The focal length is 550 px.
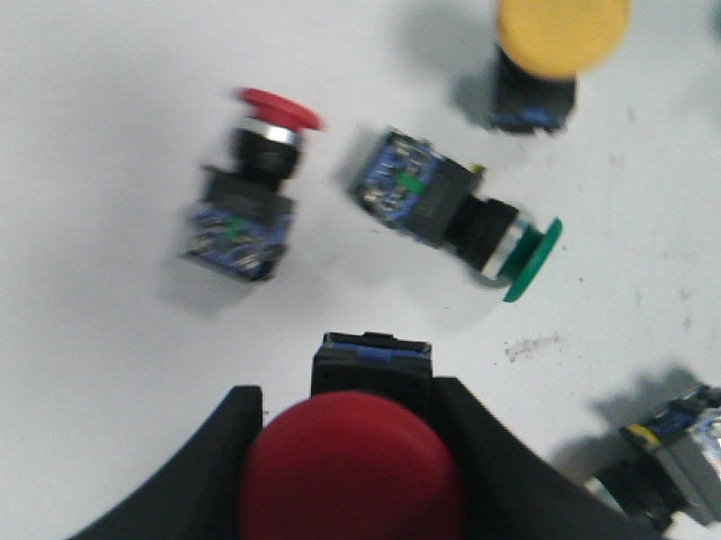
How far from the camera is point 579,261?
232 mm

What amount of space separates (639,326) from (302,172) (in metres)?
0.156

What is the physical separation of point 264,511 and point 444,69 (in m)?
0.204

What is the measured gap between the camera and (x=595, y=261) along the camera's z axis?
23.1 centimetres

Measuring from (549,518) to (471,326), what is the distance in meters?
0.175

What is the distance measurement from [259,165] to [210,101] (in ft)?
0.178

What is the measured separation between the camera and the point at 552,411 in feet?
0.755

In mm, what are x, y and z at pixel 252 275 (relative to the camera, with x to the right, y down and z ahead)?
(-44, 12, 223)

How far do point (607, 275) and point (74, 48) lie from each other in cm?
25.9

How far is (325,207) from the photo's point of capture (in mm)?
245

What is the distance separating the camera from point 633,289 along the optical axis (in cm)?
22.9

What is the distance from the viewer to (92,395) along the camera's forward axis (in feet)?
0.835

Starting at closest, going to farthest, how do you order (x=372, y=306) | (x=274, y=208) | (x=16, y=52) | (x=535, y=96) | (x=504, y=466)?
(x=504, y=466)
(x=535, y=96)
(x=274, y=208)
(x=372, y=306)
(x=16, y=52)

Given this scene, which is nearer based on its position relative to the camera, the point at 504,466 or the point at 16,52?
the point at 504,466

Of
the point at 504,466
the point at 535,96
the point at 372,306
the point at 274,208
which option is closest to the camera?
the point at 504,466

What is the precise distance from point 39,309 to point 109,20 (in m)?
0.138

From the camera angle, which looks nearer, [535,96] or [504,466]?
[504,466]

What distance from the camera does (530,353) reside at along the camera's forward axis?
9.15 inches

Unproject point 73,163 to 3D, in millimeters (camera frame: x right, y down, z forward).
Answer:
(-133, -38, 259)

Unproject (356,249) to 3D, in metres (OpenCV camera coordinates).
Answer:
(-0.002, 0.002, 0.243)

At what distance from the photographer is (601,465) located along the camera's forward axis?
0.226 metres

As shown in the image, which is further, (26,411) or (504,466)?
(26,411)

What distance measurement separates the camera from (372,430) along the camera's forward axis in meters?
0.082
